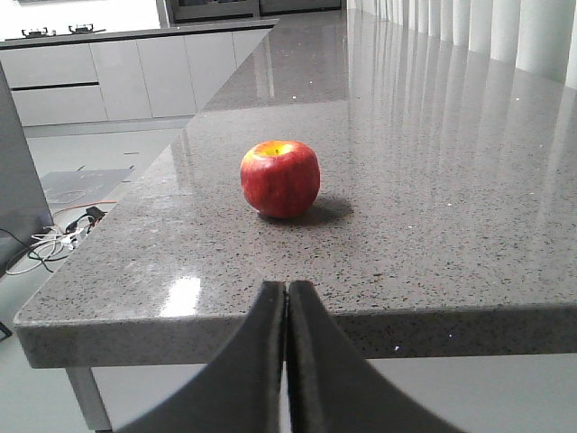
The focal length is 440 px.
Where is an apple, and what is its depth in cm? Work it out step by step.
Location: (279, 169)
Endpoints: (241, 179), (319, 179)
Apparent size = 319 - 241 = 78 px
Physical size ≈ 6.9 cm
Distance from the camera = focal length × physical size / apparent size = 440 × 6.9 / 78 = 38.9 cm
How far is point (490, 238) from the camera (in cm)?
35.1
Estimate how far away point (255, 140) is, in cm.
65.4
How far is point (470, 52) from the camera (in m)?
1.231
